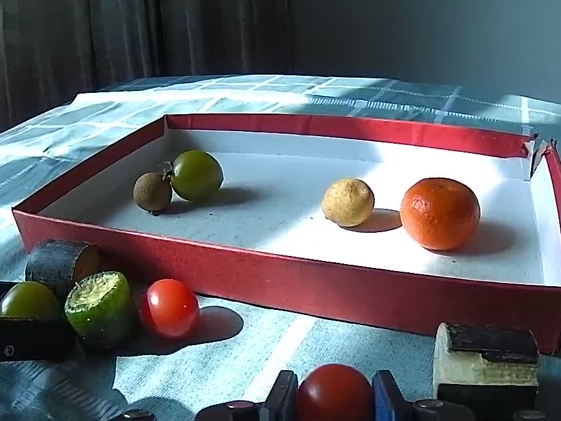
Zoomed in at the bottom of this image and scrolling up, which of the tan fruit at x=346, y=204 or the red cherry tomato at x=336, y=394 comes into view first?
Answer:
the red cherry tomato
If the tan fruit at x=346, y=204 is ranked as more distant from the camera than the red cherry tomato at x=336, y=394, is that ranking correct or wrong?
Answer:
correct
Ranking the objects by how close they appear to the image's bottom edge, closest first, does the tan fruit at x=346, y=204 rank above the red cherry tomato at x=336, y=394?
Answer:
no
